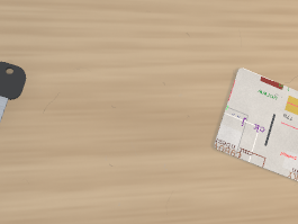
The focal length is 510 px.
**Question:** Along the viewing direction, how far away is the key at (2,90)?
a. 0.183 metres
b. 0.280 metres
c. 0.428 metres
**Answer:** b

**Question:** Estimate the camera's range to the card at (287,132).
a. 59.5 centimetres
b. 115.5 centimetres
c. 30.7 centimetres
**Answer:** c

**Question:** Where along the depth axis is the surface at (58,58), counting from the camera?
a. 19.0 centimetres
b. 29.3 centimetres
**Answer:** b

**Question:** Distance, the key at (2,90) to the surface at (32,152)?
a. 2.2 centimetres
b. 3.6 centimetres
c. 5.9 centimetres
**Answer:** b

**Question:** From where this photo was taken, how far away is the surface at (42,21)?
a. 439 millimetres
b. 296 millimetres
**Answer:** b

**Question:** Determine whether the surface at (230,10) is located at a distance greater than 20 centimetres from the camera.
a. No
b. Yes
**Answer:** b

